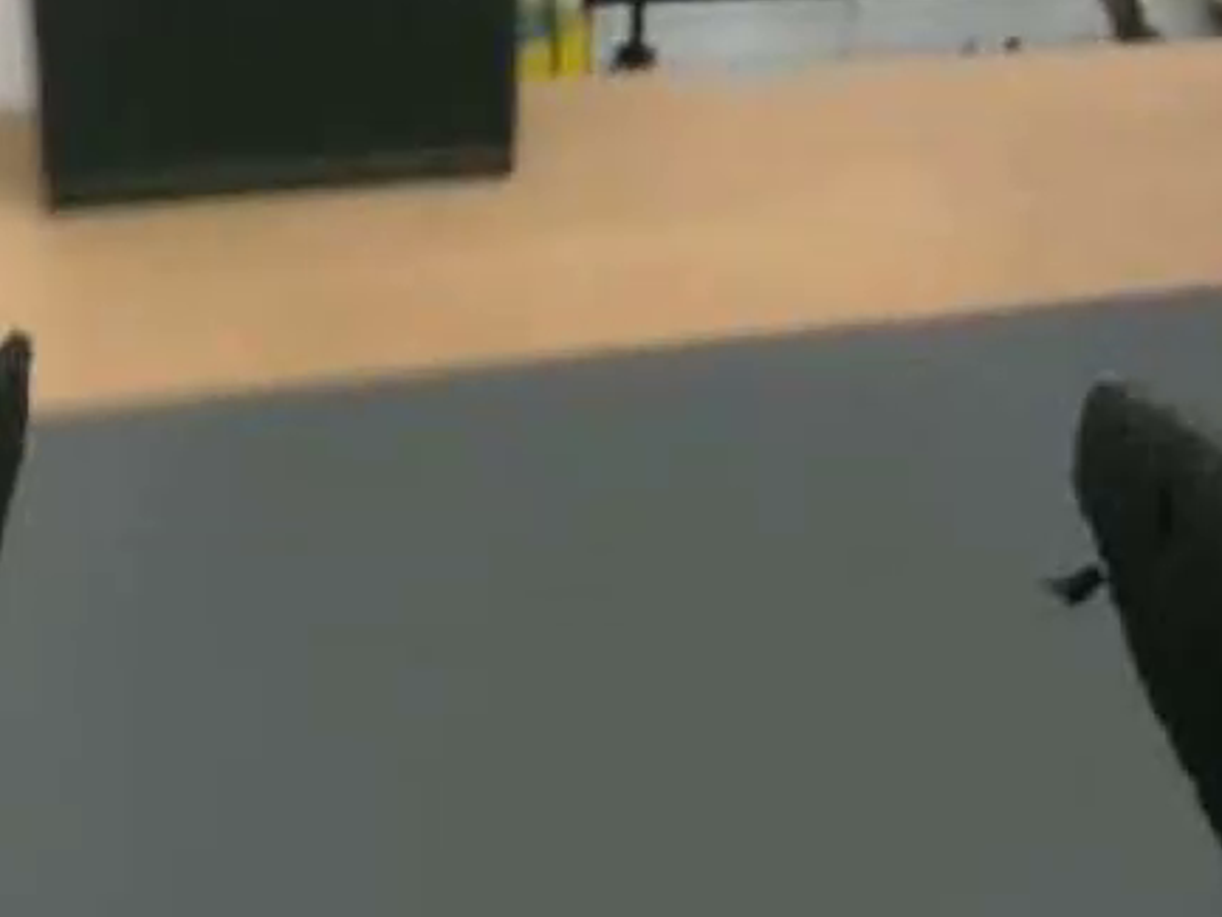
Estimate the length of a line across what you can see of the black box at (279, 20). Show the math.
Physical size ≈ 19.6 cm
Edge pixels: (38, 22), (515, 19)
Apparent size = √((515 − 38)² + (22 − 19)²) = 477 px
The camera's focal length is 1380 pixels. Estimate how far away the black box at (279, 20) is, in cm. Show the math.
Depth = focal length × physical size / apparent size = 1380 × 19.6 / 477 = 56.7 cm
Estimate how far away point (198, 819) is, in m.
0.31
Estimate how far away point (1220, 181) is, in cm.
61.4
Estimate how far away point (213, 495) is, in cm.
40.0
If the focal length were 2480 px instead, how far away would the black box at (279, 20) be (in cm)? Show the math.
Depth = focal length × physical size / apparent size = 2480 × 19.6 / 477 = 101.9 cm
